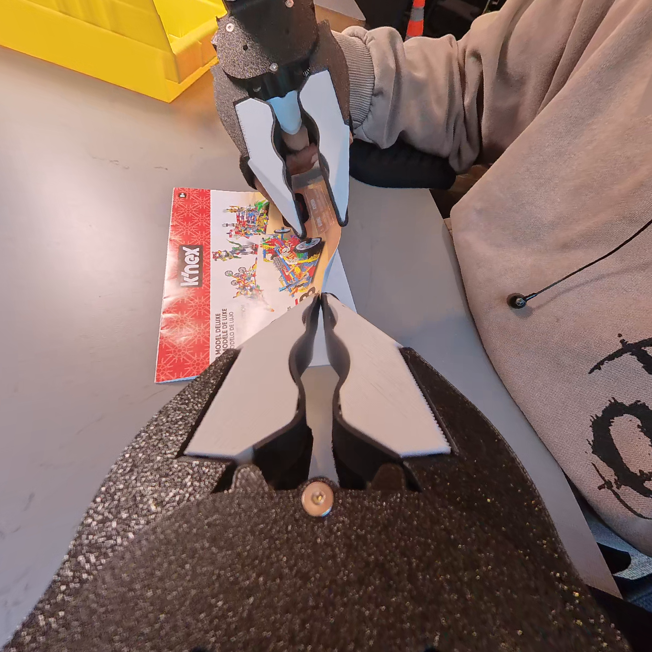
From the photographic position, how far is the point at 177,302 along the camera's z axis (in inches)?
7.80

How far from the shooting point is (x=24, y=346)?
0.527 feet

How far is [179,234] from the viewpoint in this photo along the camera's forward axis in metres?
0.230

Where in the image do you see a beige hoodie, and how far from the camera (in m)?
(546,176), 0.227 m

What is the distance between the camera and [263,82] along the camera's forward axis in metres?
0.192

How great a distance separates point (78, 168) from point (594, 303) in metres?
0.423

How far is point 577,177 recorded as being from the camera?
0.681ft

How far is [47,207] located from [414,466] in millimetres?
306

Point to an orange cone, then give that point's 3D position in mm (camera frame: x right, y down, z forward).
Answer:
(416, 17), at (567, -1932, 1715)

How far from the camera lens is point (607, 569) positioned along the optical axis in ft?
0.577

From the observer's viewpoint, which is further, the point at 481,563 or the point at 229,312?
the point at 229,312

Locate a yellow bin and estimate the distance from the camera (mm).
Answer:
(106, 46), 282 mm

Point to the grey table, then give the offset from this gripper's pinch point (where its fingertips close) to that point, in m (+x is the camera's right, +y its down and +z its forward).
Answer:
(70, 211), offset (-0.201, -0.076, 0.063)

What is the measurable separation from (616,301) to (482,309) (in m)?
0.087

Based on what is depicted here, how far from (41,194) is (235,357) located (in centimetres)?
25.8

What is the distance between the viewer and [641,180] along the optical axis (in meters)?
0.176

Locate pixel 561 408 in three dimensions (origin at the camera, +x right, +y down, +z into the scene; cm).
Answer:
(17.2, 6.0, 20.0)

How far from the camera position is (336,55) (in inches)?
7.35

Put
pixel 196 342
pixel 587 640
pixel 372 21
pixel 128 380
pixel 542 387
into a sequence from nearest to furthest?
1. pixel 587 640
2. pixel 128 380
3. pixel 196 342
4. pixel 542 387
5. pixel 372 21

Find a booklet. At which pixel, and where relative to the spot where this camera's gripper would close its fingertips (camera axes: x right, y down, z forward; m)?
[197,282], offset (-0.099, -0.019, 0.058)

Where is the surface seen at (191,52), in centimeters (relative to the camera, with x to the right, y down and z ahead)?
(-15.0, -30.5, 30.5)

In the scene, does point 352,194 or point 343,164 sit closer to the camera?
point 343,164
